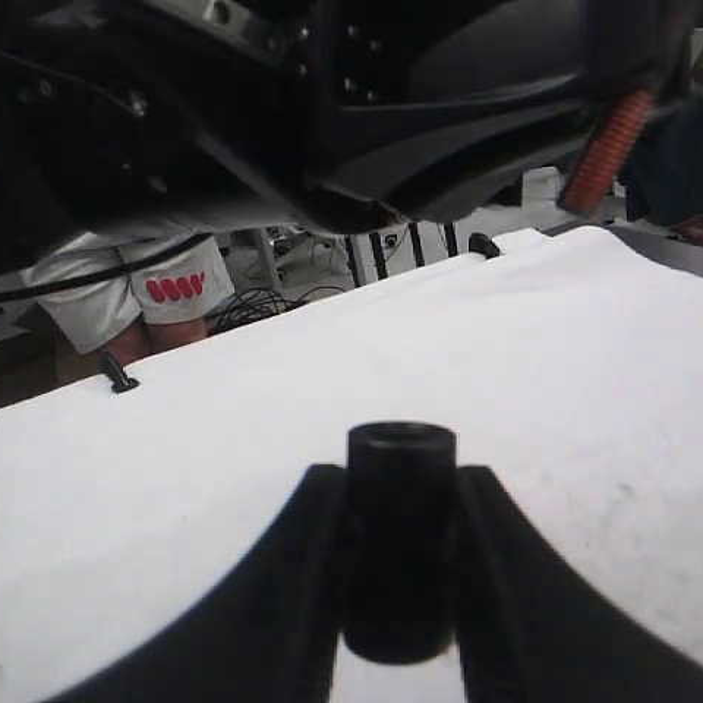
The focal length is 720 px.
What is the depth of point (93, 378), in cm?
68.8
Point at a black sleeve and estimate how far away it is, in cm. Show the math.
Location: (402, 551)
Opposite edges: (397, 665), (402, 422)
Size in the image = √((402 - 397)² + (665 - 422)²) = 243 px
Actual size ≈ 3.5 cm
Distance from the camera = focal length × actual size / size in the image = 720 × 3.5 / 243 = 10.4 cm
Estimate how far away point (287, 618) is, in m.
0.073
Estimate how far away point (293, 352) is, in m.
0.661
